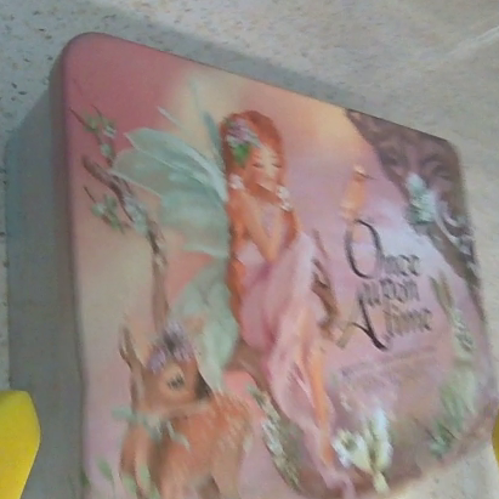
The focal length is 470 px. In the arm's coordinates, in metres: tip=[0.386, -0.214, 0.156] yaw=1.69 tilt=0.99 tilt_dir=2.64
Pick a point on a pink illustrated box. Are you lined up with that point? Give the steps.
Pink illustrated box: pixel (250, 353)
Going straight down, the gripper lands at: (132, 403)
Gap right in the picture ≈ 0.043 m
Gap up in the picture ≈ 0.015 m
Picture right, in the arm's axes = (cos(yaw), sin(yaw)) = (cos(1.69), sin(1.69)) = (-0.119, 0.993)
Picture up, in the arm's axes = (-sin(yaw), cos(yaw)) = (-0.993, -0.119)
Move = gap right × picture right + gap up × picture up = 0.043 × (-0.119, 0.993) + 0.015 × (-0.993, -0.119) = (-0.020, 0.041) m
New position = tip + move = (0.386, -0.214) + (-0.020, 0.041) = (0.366, -0.173) m
Distance to move = √((-0.020)² + 0.041²) = 0.046 m
Lined up (within 0.02 m)? 0.046 ≥ 0.02, so no
